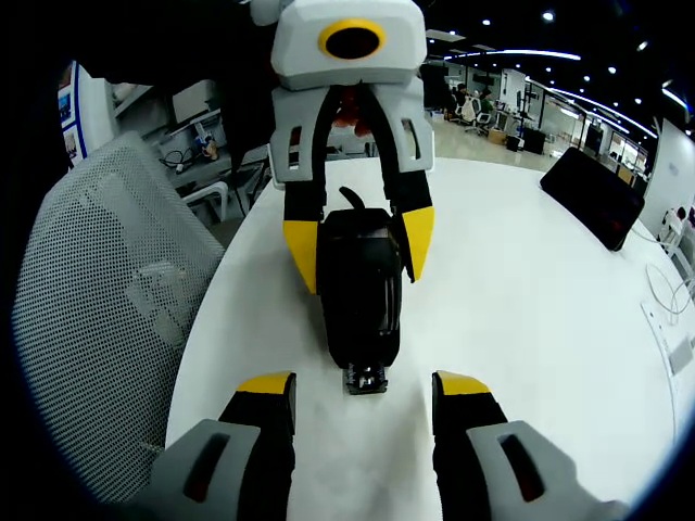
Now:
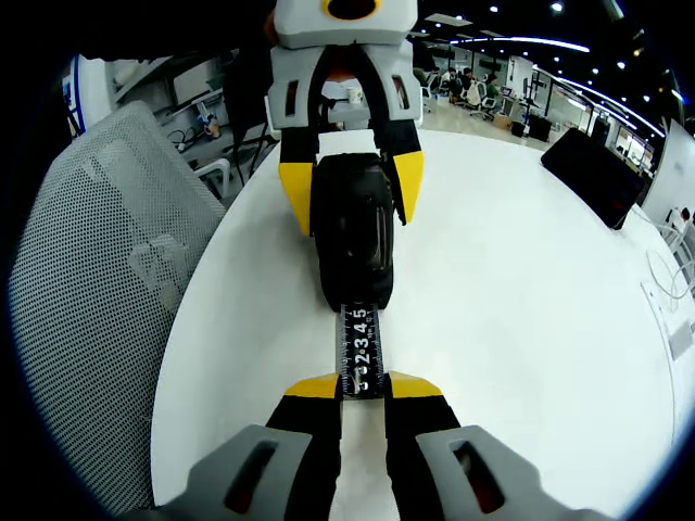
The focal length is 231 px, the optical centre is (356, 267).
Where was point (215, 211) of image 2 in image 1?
[214, 251]
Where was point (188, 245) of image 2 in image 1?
[189, 283]
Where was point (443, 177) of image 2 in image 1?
[445, 209]
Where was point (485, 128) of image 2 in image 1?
[481, 144]
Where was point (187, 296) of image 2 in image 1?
[191, 338]
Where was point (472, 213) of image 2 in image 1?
[475, 248]
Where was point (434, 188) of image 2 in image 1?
[436, 222]
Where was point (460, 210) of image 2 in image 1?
[463, 245]
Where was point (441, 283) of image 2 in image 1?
[446, 327]
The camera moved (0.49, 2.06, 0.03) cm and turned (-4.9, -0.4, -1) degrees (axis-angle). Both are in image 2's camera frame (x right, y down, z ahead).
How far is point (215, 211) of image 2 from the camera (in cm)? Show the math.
Same point in image 1: (214, 251)
Lens distortion: too large to triangulate
Estimated depth: about 23.9 cm
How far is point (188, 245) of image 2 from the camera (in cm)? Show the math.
Same point in image 1: (189, 283)
Lens distortion: too large to triangulate
Estimated depth: about 19.9 cm
